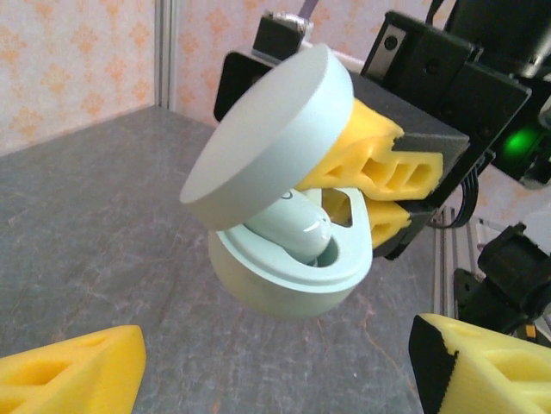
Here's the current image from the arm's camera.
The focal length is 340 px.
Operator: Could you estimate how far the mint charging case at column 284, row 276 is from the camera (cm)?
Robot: Close to 7.4 cm.
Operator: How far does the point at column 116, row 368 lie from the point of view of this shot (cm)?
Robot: It's roughly 7.4 cm from the lens.
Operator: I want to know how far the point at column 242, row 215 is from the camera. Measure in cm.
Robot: Estimated at 7.0 cm.
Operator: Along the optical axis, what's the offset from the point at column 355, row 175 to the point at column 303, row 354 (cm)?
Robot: It's 28.2 cm deeper.
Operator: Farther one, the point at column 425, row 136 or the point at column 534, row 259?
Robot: The point at column 534, row 259, it's more distant.
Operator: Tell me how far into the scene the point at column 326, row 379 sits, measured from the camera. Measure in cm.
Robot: 35.8 cm from the camera.
